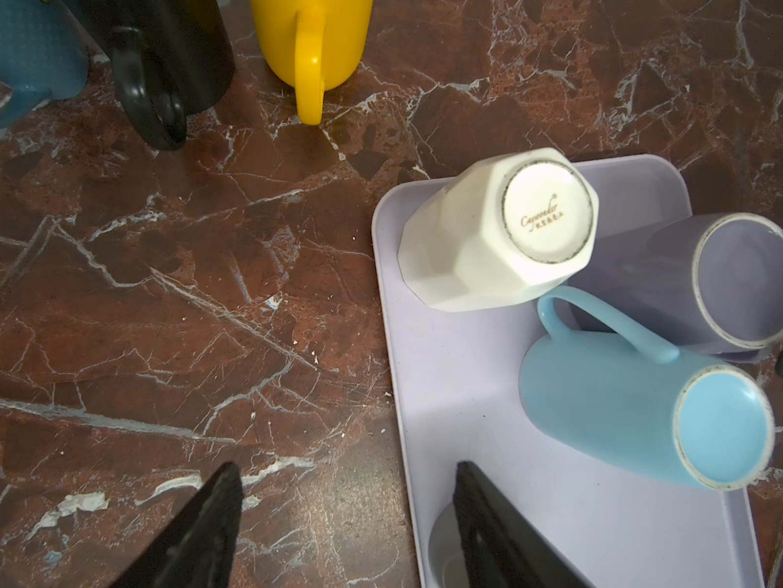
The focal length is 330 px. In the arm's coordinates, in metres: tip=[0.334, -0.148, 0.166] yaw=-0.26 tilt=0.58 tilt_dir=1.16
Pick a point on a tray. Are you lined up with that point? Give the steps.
Tray: at (466, 408)
Where the gripper would land: (325, 389)
Gap right in the image ≈ 0.110 m
Gap up in the image ≈ -0.015 m
Image right, in the arm's axes = (cos(yaw), sin(yaw)) = (cos(-0.26), sin(-0.26)) = (0.966, -0.257)
Image up, in the arm's axes = (-sin(yaw), cos(yaw)) = (0.257, 0.966)
Move = gap right * image right + gap up * image up = 0.110 * (0.966, -0.257) + (-0.015) * (0.257, 0.966) = (0.102, -0.043) m
Target = tip + move = (0.334, -0.148) + (0.102, -0.043) = (0.436, -0.191) m
Length of the move = sqrt(0.102^2 + (-0.043)^2) = 0.111 m
Lined up (within 0.02 m)? 0.111 >= 0.02, so no
